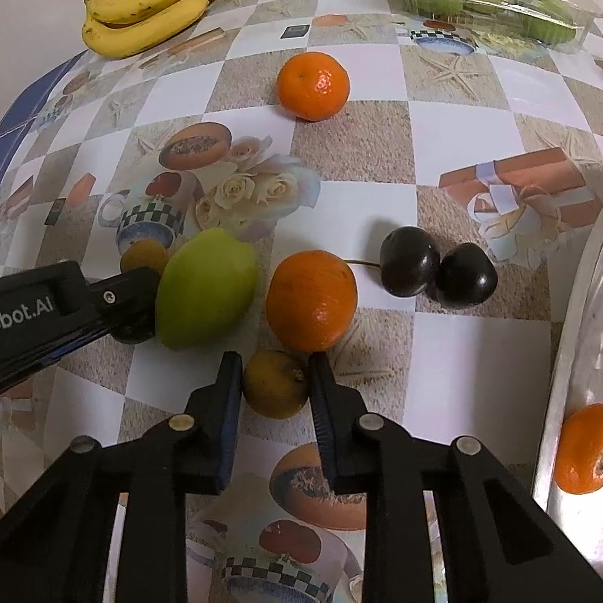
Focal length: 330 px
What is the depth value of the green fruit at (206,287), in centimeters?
12.0 cm.

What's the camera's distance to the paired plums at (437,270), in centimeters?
11.0 cm.

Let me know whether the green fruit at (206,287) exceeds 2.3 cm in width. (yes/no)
Yes.

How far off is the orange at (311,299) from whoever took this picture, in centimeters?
10.9 cm.

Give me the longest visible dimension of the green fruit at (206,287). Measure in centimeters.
5.2 cm.

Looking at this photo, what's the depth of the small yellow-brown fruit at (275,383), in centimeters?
11.3 cm.

